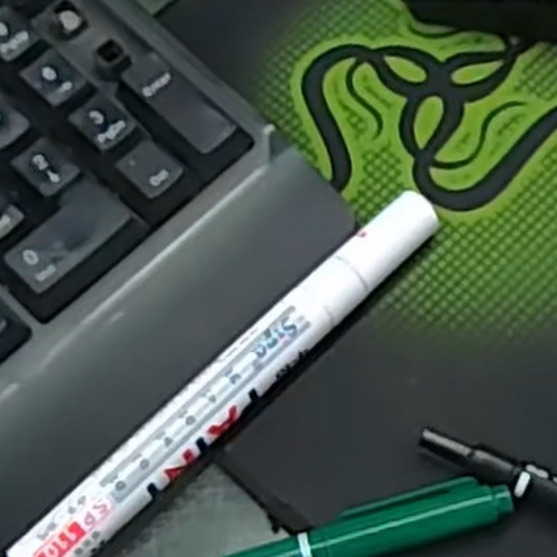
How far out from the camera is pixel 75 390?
0.275m

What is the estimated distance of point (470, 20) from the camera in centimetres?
32.4

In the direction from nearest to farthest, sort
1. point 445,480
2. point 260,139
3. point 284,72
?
point 445,480, point 260,139, point 284,72

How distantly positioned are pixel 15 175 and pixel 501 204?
135mm

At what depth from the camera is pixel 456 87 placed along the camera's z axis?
322mm

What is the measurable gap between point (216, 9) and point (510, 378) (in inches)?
6.07

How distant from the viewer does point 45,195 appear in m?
0.278

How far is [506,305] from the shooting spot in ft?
0.935

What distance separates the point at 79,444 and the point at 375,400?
7.9 centimetres

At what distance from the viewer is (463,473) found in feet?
0.852

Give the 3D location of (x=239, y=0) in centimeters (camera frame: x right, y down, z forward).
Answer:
(-1.2, -8.8, 34.4)

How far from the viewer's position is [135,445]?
26.1 centimetres

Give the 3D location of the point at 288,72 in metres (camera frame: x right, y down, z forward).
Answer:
(0.003, -0.063, 0.329)

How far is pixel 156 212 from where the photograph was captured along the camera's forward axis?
27.9 cm

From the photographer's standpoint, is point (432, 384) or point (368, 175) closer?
point (432, 384)

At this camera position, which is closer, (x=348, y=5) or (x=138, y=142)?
(x=138, y=142)

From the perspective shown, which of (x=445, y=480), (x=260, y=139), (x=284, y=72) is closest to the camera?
(x=445, y=480)

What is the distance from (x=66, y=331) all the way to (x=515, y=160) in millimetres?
139

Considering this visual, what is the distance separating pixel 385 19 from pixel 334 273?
10.0 cm

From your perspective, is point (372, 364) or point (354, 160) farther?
point (354, 160)

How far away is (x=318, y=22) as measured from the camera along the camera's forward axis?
0.337 metres

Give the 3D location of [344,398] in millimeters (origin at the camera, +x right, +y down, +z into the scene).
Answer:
(18, 32, 275)

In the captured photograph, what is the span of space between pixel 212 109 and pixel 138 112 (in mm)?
20
